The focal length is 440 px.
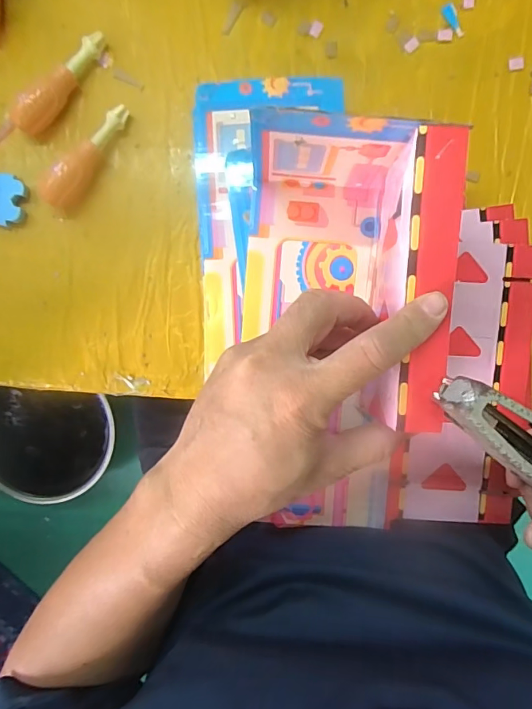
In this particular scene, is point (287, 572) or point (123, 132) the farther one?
point (123, 132)

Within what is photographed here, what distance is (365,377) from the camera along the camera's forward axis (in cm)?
19.9

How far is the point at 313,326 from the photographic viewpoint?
21.9 cm

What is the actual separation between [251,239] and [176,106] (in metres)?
0.15

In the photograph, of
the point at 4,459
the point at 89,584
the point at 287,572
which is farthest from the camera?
the point at 4,459

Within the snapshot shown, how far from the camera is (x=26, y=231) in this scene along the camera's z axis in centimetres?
37.8

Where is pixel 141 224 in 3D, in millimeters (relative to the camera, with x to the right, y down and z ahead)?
(-104, -106, 378)

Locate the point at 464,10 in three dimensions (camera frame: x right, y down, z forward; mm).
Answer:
(155, -264, 359)

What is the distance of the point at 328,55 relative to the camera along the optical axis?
36.5 cm

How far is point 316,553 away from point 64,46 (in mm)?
444

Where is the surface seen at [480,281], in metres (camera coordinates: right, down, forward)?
(0.150, -0.049, 0.307)

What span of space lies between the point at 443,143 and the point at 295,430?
155 mm

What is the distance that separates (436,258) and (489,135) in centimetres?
20.5

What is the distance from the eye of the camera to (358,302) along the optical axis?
0.24 metres

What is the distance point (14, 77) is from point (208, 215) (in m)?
0.20

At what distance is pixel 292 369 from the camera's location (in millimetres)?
205

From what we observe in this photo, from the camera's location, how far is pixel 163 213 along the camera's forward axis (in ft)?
1.23

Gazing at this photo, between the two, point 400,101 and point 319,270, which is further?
point 400,101

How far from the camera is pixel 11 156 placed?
1.245 ft

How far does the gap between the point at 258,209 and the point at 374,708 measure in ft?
0.97

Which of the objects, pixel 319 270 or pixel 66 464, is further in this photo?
pixel 66 464

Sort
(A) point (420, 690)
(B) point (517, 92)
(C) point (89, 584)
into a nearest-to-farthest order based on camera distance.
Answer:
(A) point (420, 690) → (C) point (89, 584) → (B) point (517, 92)

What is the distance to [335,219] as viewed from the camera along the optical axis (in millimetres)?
306
